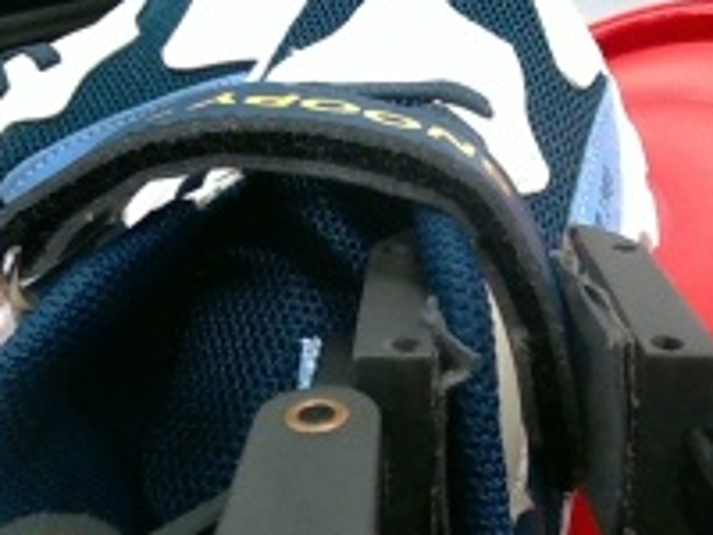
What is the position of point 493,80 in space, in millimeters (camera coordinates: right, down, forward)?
(24, -33, 134)

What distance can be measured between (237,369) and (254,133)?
3.7cm

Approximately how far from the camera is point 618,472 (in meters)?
0.08

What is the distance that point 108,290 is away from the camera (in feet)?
0.31

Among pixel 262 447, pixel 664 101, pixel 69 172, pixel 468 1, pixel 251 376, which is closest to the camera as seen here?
pixel 262 447

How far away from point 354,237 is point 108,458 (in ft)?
0.14

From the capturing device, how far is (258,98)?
0.09 m

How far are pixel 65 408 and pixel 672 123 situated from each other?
0.19m

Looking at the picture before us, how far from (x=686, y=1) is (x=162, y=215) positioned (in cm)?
20.2

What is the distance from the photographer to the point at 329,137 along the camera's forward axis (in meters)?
0.08

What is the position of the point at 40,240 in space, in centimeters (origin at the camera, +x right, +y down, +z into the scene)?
(-3.6, -0.3, 9.3)

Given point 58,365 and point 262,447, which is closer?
point 262,447

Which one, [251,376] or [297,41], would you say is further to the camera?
[297,41]

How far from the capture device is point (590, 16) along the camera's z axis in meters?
1.47

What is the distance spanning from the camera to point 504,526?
3.42 inches

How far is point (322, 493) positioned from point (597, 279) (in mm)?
46

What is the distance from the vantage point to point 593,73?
14.4cm

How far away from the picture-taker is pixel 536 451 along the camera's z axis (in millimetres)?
94

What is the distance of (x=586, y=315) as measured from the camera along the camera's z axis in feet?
0.28

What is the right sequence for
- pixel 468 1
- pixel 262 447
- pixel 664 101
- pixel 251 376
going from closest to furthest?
pixel 262 447, pixel 251 376, pixel 468 1, pixel 664 101

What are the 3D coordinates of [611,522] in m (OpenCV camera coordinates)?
(0.027, 0.027, 0.081)

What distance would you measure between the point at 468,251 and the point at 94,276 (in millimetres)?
44

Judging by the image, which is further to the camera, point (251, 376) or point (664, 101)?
point (664, 101)
